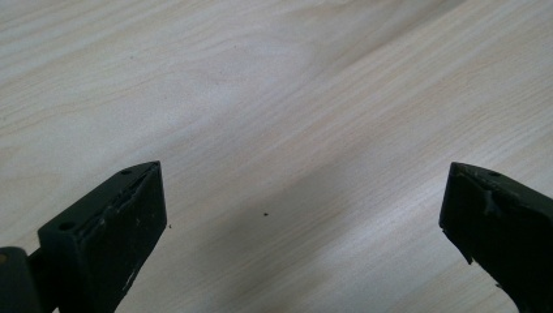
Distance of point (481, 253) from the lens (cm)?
about 7.4 cm
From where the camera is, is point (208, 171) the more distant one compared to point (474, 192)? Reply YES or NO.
YES
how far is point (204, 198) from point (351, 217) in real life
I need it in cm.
about 7.0 cm
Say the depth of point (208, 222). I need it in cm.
about 12.9 cm
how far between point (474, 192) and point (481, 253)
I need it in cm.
about 1.6 cm
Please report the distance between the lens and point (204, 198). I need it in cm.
about 13.1 cm
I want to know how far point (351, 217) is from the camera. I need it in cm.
about 13.4 cm
